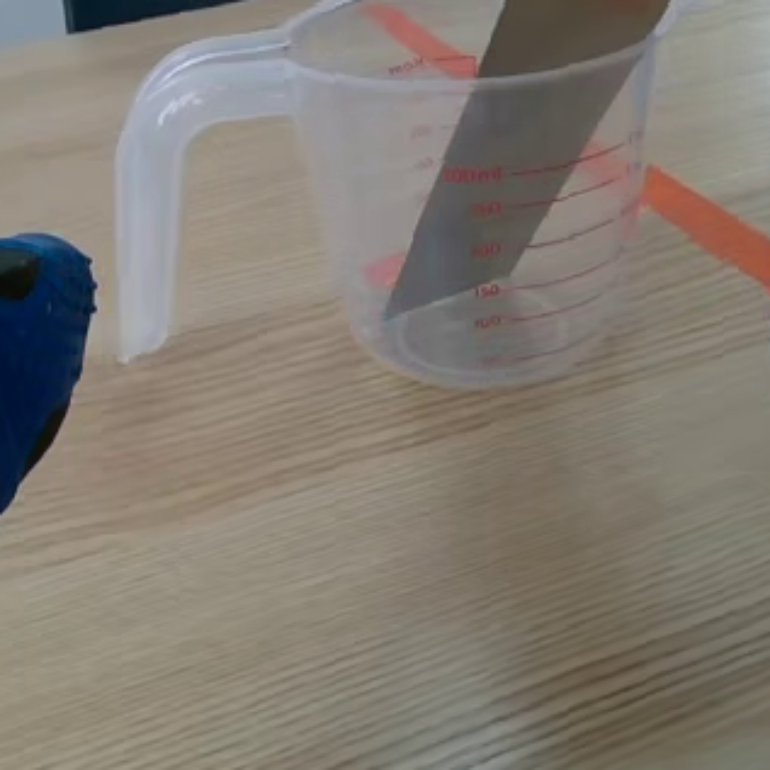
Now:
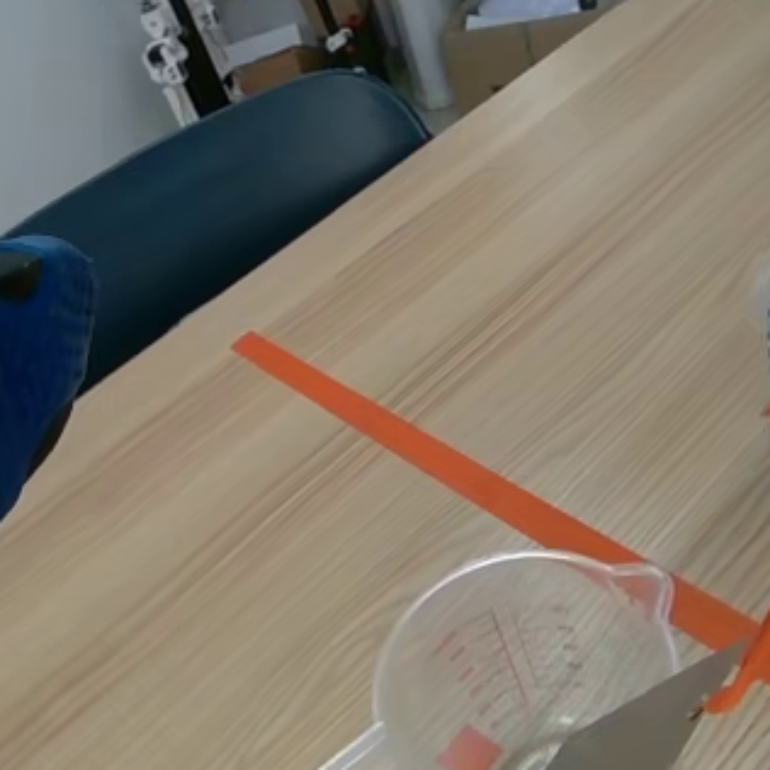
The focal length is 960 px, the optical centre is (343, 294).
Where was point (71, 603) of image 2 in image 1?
[82, 114]
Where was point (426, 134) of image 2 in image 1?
out of view
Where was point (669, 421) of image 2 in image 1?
out of view
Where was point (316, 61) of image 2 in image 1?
out of view
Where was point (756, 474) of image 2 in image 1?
out of view
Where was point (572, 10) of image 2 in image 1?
out of view
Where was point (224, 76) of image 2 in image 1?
out of view
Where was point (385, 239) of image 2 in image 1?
out of view
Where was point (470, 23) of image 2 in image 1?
out of view
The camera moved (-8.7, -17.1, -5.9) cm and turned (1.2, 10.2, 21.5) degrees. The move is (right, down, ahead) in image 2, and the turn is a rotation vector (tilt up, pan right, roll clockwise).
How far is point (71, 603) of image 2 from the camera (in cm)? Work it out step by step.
In image 1: (82, 114)
Lens distortion: small
Without the rotation = (82, 114) rotated by (-1.2, -10.2, -21.5) degrees = (-157, 271)
Shift in y = 271 - 603 = -332 px
Pixels from centre = 271 - 294 = -23 px
Depth = (focal length * move down - pixels from centre * move ahead) / shift = (960 * (-17.1) - (-23) * (-5.9)) / (-332) = (-16416 - 135.7) / (-332) = -16551.7 / (-332) = 49.9 cm
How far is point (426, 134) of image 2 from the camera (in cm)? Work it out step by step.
In image 1: out of view, so can't triangulate
Depth by eye ≈ 79.5 cm
